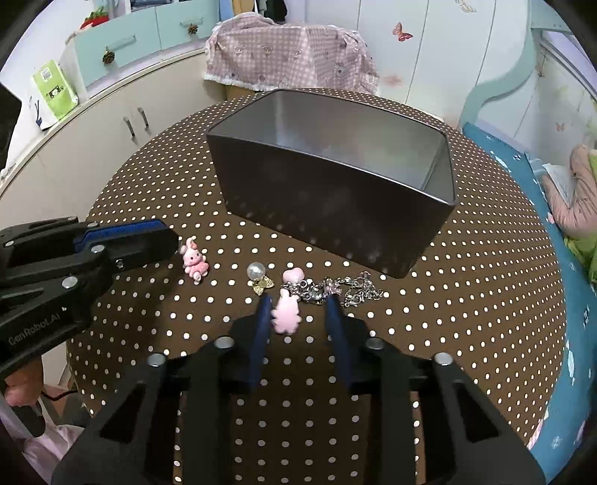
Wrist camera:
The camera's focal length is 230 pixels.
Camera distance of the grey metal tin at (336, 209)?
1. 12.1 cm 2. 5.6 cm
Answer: 1
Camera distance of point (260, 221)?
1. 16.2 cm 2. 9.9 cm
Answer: 1
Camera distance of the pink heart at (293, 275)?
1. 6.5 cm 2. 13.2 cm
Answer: 2
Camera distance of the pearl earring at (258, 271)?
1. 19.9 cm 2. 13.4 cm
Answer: 2
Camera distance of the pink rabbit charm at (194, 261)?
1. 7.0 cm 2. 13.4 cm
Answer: 2
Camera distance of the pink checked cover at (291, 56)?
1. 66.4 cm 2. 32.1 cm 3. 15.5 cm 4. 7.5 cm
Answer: 1
